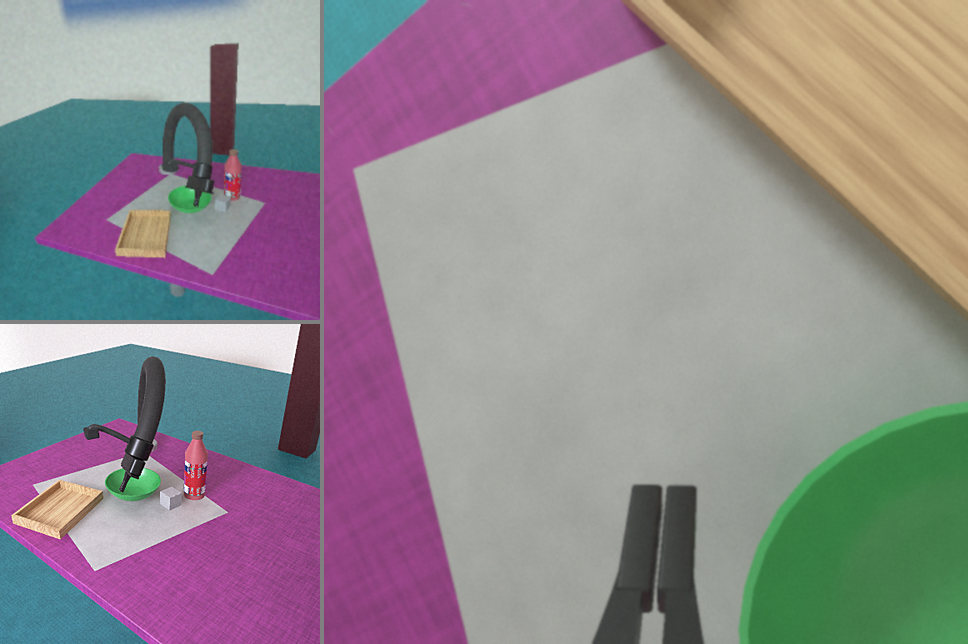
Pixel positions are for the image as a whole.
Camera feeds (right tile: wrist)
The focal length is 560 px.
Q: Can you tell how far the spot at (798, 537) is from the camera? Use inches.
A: 7.2in
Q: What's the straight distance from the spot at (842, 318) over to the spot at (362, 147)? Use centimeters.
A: 23.1cm
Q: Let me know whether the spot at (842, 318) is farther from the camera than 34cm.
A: no
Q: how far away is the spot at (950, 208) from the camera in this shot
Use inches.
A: 7.2in
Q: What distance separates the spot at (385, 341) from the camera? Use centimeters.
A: 27.9cm
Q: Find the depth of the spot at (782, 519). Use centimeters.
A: 16.8cm
